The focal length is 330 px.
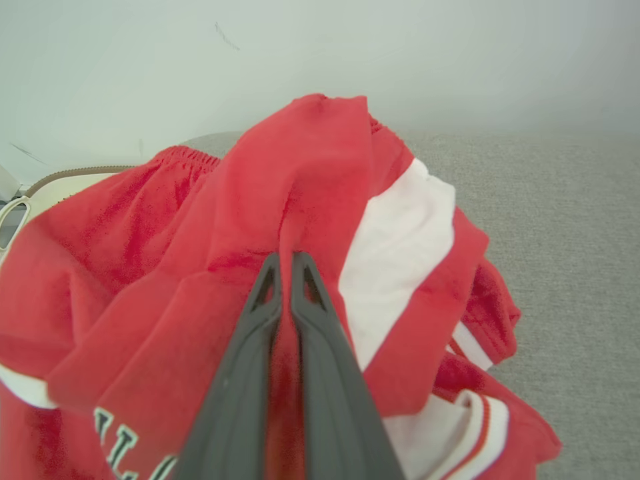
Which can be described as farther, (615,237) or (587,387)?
(615,237)

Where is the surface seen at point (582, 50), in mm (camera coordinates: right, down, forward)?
(255, -185, 336)

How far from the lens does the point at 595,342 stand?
0.521ft

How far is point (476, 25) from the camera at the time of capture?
1.048 feet

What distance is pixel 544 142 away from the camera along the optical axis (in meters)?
0.261

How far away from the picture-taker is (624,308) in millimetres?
169

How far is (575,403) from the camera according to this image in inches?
5.66

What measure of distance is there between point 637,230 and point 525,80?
22.9cm

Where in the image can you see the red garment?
[176, 267]

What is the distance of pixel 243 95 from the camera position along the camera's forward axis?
14.50 inches

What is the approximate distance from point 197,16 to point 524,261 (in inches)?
13.52

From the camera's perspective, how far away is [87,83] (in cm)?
34.8

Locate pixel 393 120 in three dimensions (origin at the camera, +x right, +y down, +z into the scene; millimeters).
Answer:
(84, -140, 396)

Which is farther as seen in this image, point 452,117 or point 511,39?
point 452,117

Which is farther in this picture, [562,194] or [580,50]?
[580,50]

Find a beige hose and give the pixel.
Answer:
(55, 177)

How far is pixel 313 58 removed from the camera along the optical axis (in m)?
0.340

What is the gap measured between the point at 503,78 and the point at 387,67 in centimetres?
12.2

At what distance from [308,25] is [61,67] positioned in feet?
0.920
